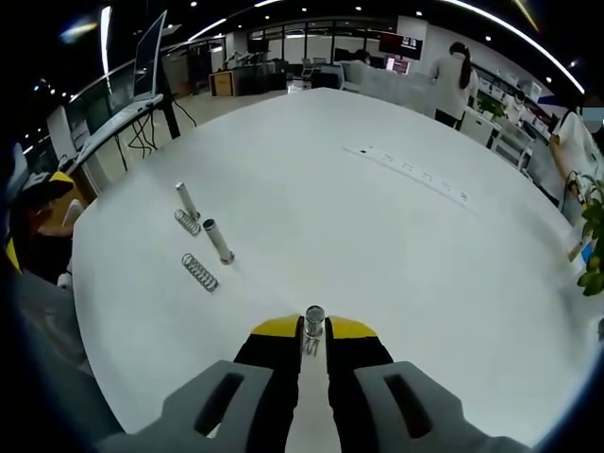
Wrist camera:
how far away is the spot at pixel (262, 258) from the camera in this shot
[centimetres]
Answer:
20.9 centimetres, roughly.
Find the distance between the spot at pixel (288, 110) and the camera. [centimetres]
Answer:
It's roughly 54.0 centimetres from the lens.
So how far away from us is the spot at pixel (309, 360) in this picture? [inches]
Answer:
Approximately 5.7 inches.
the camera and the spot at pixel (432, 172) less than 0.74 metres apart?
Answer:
Yep
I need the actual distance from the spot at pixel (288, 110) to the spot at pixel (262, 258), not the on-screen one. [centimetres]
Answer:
My estimate is 52.2 centimetres.
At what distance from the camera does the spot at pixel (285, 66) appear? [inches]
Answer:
Roughly 167.5 inches.
